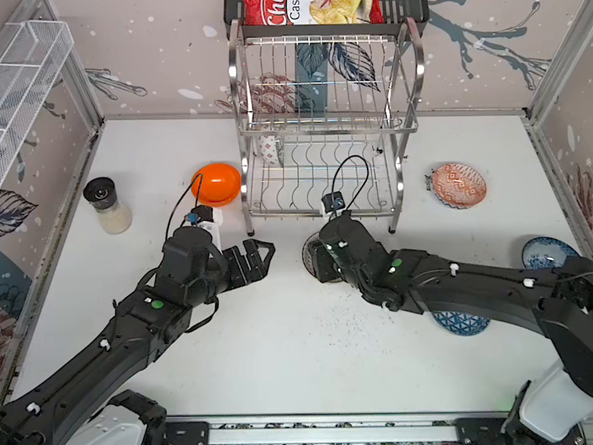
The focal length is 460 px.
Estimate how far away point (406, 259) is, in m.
0.651
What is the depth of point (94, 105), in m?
1.250
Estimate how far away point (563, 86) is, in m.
1.181
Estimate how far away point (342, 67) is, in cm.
119.7
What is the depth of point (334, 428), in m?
0.776
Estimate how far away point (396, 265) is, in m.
0.651
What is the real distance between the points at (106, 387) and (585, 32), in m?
1.170
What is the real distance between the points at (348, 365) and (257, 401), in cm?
17.3
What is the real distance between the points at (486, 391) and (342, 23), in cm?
71.9
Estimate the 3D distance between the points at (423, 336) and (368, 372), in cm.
12.2
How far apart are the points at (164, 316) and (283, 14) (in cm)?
59.8
